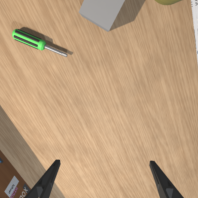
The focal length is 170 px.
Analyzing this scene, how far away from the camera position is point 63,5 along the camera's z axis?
1.029 ft

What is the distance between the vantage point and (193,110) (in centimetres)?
38.5

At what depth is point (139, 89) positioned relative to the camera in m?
0.37

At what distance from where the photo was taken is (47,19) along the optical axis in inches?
12.68

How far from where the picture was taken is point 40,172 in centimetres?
45.0

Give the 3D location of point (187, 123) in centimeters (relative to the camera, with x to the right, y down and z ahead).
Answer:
(21.8, 6.1, 39.8)

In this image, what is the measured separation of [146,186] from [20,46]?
481mm

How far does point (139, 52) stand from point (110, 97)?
0.11 metres

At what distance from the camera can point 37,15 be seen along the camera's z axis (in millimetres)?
320

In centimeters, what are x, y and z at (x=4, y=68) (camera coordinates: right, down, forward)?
(-19.7, -6.5, 35.4)

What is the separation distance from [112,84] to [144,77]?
0.234 feet

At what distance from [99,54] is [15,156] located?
0.34m

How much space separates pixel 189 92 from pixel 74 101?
0.861 ft

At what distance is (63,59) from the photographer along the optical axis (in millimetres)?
347

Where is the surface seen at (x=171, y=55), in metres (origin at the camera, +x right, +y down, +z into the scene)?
(0.151, -0.091, 0.342)

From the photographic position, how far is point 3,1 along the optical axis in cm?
31.2

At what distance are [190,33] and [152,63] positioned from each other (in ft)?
0.30

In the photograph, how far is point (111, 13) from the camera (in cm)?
26.7
